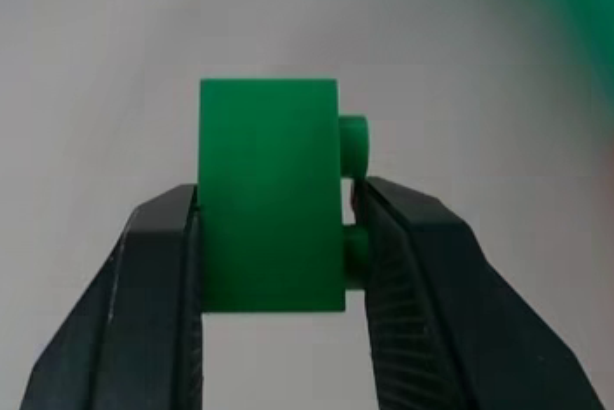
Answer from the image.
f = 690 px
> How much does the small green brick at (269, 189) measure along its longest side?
0.031 m
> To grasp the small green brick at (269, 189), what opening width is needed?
0.019 m
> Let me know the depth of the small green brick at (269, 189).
0.092 m
